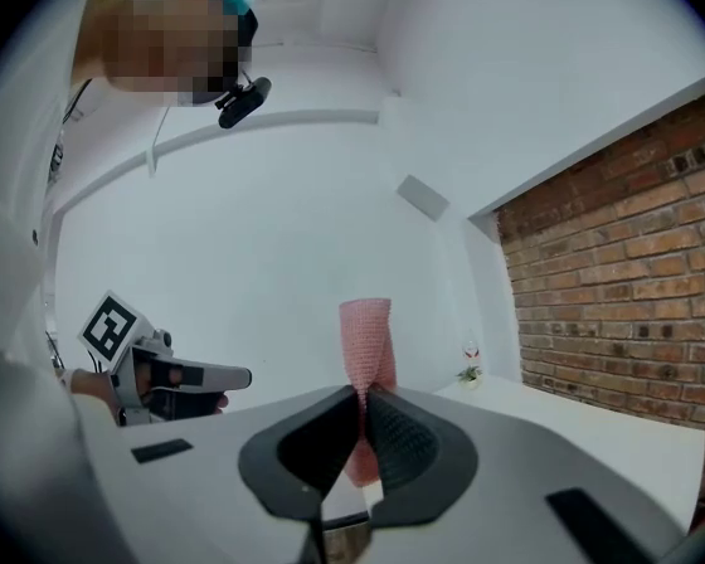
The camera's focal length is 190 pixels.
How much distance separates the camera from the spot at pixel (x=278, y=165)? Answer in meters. 0.78 meters.
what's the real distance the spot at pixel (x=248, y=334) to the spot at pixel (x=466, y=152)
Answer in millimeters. 1079 millimeters.
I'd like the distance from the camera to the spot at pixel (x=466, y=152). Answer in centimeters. 59 centimeters.
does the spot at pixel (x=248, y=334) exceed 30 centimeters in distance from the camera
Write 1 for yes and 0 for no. 1
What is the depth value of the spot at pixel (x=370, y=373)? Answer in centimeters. 10 centimeters.
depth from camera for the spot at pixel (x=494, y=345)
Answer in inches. 26 inches.
